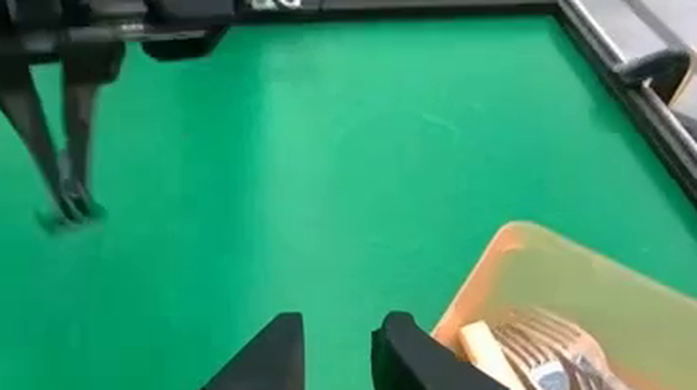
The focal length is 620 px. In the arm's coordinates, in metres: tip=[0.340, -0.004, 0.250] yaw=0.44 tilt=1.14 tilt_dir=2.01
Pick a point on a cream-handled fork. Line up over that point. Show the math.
Cream-handled fork: at (536, 364)
Where the gripper would land: below the picture
Gap right in the picture: about 0.145 m
Gap up in the picture: about 0.144 m
Picture right, in the arm's axes = (cos(yaw), sin(yaw)) = (cos(0.44), sin(0.44)) = (0.905, 0.426)
Picture up, in the arm's axes = (-sin(yaw), cos(yaw)) = (-0.426, 0.905)
Move = gap right * picture right + gap up * picture up = 0.145 * (0.905, 0.426) + 0.144 * (-0.426, 0.905) = (0.070, 0.192) m
New position = tip + move = (0.340, -0.004) + (0.070, 0.192) = (0.410, 0.188) m
Length of the move = sqrt(0.070^2 + 0.192^2) = 0.204 m
Lined up before the move (within 0.02 m)? 0.204 >= 0.02, so no
